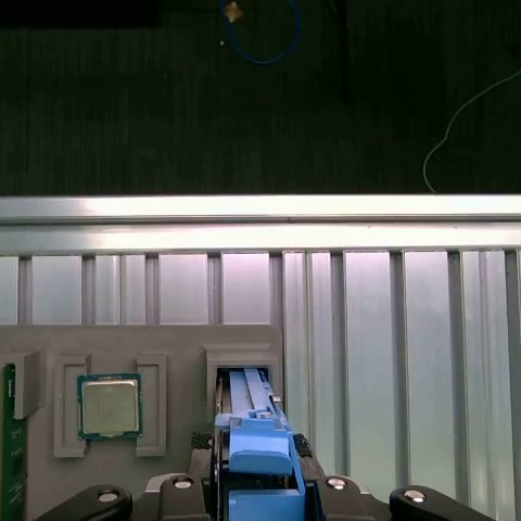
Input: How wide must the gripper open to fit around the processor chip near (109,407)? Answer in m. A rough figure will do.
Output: about 0.04 m
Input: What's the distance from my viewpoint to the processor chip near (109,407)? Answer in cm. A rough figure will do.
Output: about 25 cm
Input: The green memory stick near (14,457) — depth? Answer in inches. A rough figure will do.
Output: about 10 in
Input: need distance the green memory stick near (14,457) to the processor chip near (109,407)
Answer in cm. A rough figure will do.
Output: about 6 cm
